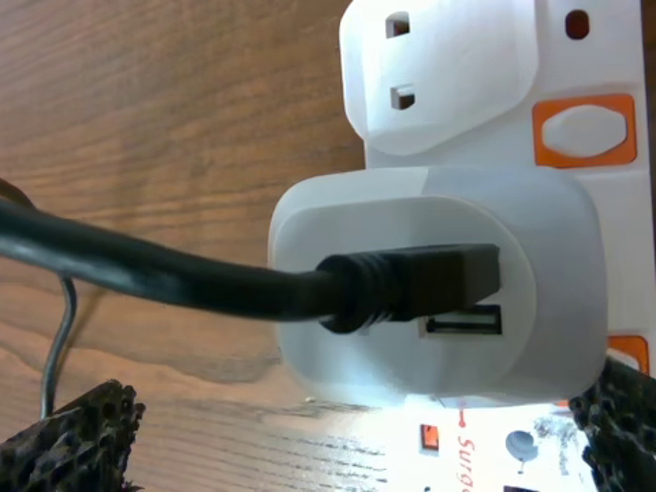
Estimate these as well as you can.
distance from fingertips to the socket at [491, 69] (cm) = 8.3
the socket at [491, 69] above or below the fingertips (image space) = above
